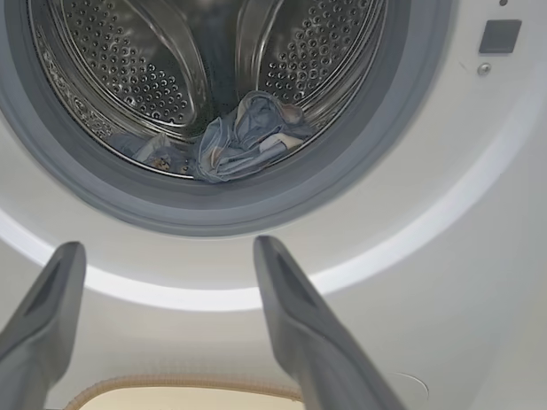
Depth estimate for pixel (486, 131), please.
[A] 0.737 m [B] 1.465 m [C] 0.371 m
C
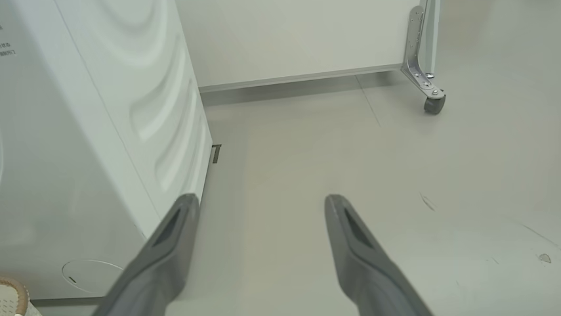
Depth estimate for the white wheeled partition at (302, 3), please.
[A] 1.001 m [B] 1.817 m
A
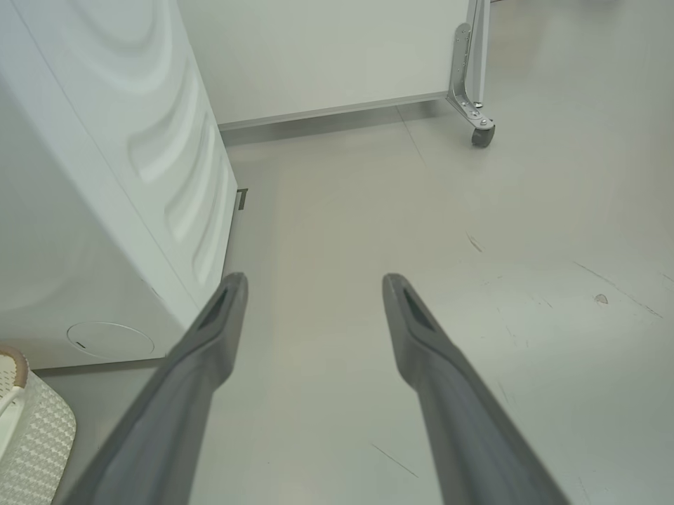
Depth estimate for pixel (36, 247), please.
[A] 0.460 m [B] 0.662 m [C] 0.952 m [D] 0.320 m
D
